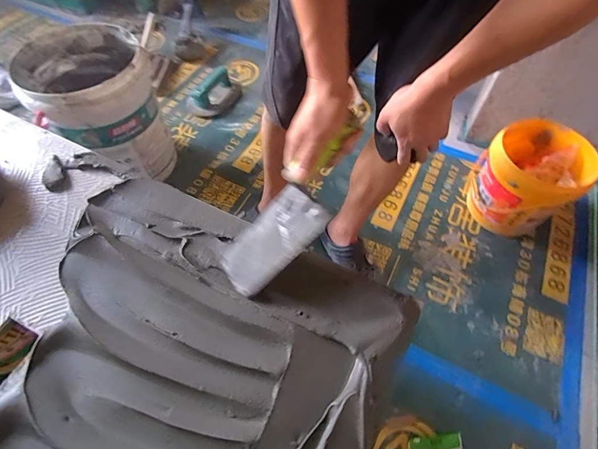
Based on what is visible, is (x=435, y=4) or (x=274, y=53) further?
(x=274, y=53)

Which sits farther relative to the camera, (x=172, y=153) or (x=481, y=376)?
(x=172, y=153)

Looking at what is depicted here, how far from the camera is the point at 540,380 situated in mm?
768

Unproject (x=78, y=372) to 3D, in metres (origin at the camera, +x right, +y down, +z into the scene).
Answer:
(-0.291, 0.196, 0.447)

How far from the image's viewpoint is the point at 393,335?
47.2 cm

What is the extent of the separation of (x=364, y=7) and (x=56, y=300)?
0.631 metres

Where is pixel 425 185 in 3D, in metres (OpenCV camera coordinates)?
(0.405, -0.124, 1.078)

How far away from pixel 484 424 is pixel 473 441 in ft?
0.141

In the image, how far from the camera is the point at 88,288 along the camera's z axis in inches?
20.21

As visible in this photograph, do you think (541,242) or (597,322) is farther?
(541,242)

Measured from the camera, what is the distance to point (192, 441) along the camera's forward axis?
41.6 centimetres

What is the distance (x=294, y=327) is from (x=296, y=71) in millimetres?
410

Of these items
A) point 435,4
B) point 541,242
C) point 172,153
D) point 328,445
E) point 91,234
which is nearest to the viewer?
point 328,445

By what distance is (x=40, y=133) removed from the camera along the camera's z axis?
2.319ft

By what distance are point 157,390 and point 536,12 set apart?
1.975 feet

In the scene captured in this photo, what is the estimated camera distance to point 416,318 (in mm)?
497

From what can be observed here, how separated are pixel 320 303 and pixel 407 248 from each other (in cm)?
54.1

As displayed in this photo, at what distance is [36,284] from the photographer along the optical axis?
533mm

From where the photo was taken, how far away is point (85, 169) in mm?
649

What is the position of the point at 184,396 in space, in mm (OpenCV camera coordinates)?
(-149, 225, 438)

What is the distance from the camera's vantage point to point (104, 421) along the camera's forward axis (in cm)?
42.3

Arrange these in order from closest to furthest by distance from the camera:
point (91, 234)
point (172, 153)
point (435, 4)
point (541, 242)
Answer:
point (435, 4)
point (91, 234)
point (541, 242)
point (172, 153)

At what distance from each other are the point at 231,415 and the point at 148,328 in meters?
0.168
